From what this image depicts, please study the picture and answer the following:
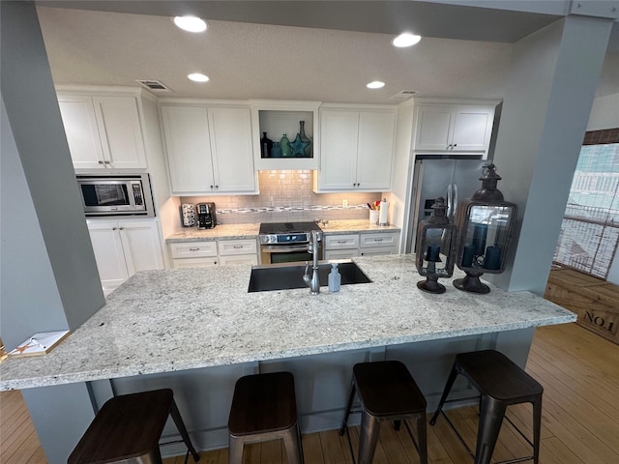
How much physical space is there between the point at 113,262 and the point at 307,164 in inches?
99.0

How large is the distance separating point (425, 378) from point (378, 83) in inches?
96.4

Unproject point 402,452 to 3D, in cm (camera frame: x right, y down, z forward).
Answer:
(56, 132, 146)

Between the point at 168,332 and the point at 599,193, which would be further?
the point at 599,193

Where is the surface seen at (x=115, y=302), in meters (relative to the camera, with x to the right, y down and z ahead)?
(-1.03, 0.37, 1.30)

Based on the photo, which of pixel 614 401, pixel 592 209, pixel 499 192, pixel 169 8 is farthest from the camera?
pixel 592 209

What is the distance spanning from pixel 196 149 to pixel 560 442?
3.96 meters

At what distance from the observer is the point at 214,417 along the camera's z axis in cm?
140

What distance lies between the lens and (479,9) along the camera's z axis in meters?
1.06

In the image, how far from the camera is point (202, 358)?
901mm

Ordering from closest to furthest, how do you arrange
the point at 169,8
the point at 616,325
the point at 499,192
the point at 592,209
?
the point at 169,8 → the point at 499,192 → the point at 616,325 → the point at 592,209

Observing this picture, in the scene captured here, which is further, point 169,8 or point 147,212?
point 147,212

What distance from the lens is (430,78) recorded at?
2.15 metres

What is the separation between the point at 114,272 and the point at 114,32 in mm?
2395

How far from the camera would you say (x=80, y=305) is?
3.69 ft

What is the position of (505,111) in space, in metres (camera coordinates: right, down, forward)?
(1.15, -0.71, 1.43)

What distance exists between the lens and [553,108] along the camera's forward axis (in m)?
1.20

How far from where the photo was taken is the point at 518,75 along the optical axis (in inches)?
52.9

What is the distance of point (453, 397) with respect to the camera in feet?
5.56

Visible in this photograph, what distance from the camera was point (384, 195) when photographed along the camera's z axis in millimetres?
3611

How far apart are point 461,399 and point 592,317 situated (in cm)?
204

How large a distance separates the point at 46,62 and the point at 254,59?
3.78 feet

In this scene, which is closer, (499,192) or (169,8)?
(169,8)
